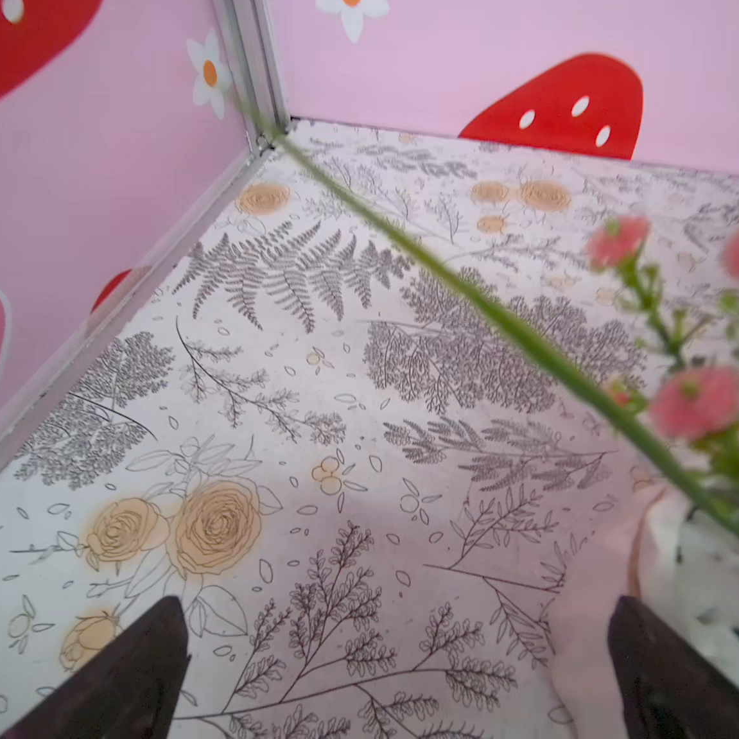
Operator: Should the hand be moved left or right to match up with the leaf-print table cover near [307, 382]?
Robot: Left.
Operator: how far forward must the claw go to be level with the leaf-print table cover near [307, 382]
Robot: About 136 mm.
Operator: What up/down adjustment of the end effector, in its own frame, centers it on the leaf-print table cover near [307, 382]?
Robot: Down: 22 mm.
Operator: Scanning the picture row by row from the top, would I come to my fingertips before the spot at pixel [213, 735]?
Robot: Yes.
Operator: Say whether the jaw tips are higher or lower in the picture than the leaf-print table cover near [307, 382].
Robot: Lower.
